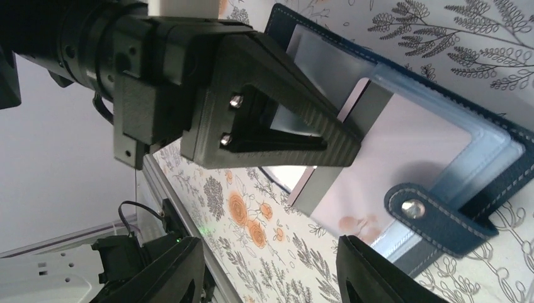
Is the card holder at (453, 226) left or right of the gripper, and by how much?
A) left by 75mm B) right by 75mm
B) right by 75mm
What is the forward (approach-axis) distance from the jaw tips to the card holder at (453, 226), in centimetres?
1.9cm.
